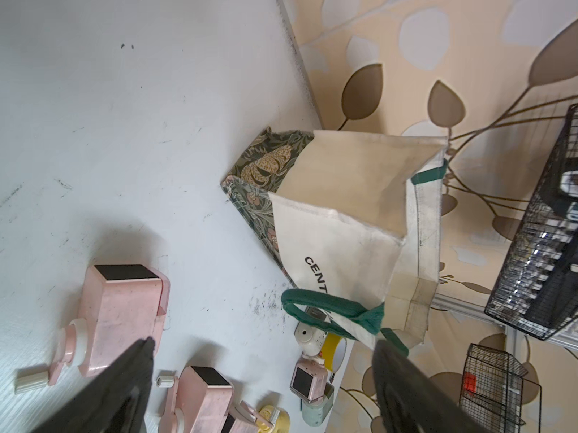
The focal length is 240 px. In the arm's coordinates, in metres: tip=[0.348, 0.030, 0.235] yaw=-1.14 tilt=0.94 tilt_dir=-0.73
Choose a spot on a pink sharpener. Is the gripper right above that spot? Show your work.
Pink sharpener: at (123, 307)
Spot straight below the gripper: (85, 252)
Offset right in the image ≈ 0.009 m
Offset up in the image ≈ -0.037 m
Image right, in the arm's axes = (cos(yaw), sin(yaw)) = (cos(-1.14), sin(-1.14)) = (0.418, -0.909)
Image up, in the arm's axes = (-sin(yaw), cos(yaw)) = (0.909, 0.418)
Move = offset right * image right + offset up * image up = 0.009 * (0.418, -0.909) + (-0.037) * (0.909, 0.418) = (-0.030, -0.024) m
Target = tip + move = (0.348, 0.030) + (-0.030, -0.024) = (0.318, 0.006) m
Distance to move = sqrt((-0.030)^2 + (-0.024)^2) = 0.038 m
Lined up (within 0.02 m)? 0.038 >= 0.02, so no
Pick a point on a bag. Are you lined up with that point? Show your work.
Bag: at (320, 191)
Spot straight below the gripper: (85, 252)
Offset right in the image ≈ 0.169 m
Offset up in the image ≈ 0.051 m
Image right, in the arm's axes = (cos(yaw), sin(yaw)) = (cos(-1.14), sin(-1.14)) = (0.418, -0.909)
Image up, in the arm's axes = (-sin(yaw), cos(yaw)) = (0.909, 0.418)
Move = offset right * image right + offset up * image up = 0.169 * (0.418, -0.909) + 0.051 * (0.909, 0.418) = (0.117, -0.132) m
Target = tip + move = (0.348, 0.030) + (0.117, -0.132) = (0.465, -0.102) m
Distance to move = sqrt(0.117^2 + (-0.132)^2) = 0.176 m
Lined up (within 0.02 m)? 0.176 >= 0.02, so no
